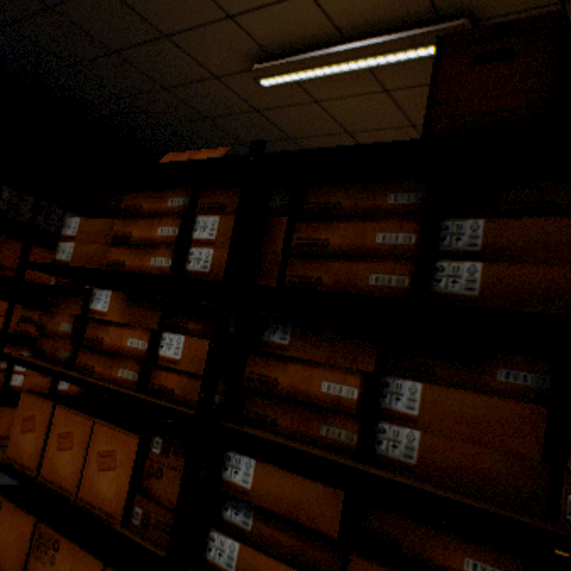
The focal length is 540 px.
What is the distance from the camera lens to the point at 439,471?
1.35m

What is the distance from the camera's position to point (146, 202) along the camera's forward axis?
2043 mm

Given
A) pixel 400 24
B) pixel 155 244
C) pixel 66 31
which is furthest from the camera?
pixel 66 31

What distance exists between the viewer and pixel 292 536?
1.47 meters

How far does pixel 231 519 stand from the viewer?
157 cm

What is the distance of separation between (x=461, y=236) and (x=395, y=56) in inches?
72.9

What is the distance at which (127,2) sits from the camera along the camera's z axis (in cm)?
293

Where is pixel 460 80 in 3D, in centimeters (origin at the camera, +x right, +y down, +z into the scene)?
(44, -53, 146)

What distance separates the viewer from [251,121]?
13.9ft

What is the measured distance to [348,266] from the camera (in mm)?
1540

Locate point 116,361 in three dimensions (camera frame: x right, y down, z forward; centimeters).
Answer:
(-64, 29, 197)

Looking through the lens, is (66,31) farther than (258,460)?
Yes

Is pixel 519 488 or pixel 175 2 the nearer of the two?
pixel 519 488

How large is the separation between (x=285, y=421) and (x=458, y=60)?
108cm

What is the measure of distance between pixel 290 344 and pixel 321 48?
216 centimetres

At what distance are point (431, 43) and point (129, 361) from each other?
83.8 inches

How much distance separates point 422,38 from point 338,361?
6.52 feet

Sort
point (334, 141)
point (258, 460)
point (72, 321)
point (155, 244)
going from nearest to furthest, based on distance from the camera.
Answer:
point (258, 460)
point (155, 244)
point (72, 321)
point (334, 141)

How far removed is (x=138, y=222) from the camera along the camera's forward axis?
203cm

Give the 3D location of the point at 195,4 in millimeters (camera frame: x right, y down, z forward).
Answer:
(-497, -1528, 2873)

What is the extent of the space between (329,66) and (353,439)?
2.32 m

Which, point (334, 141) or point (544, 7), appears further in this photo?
point (334, 141)

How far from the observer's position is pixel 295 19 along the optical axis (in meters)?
2.90
